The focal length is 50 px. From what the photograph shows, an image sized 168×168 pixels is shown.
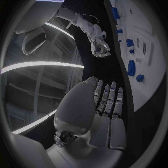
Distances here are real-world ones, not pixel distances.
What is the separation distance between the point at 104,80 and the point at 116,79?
303 millimetres

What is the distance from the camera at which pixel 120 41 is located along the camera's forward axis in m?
0.217

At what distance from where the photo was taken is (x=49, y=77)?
1.745 m

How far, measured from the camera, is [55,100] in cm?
194.9

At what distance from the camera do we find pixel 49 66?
1713mm

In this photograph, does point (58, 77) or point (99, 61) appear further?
point (58, 77)

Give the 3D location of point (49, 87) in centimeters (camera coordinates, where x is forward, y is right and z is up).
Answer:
(177.3, -153.5, -11.8)

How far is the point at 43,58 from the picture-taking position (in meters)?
1.339

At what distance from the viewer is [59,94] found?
2134 mm

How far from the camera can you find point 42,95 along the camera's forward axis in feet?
4.819

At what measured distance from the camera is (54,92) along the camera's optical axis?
6.389 feet

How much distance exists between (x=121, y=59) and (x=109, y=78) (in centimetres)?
82.9

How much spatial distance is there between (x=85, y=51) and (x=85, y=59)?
0.195m

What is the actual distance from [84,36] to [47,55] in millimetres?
1581

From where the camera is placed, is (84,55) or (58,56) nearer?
(84,55)

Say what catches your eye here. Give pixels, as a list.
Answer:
- board (140, 52)

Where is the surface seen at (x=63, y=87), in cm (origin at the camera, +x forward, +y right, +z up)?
(224.3, -107.7, -14.8)

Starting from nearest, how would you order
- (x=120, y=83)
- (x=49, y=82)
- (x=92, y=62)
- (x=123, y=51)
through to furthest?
(x=123, y=51) → (x=120, y=83) → (x=92, y=62) → (x=49, y=82)
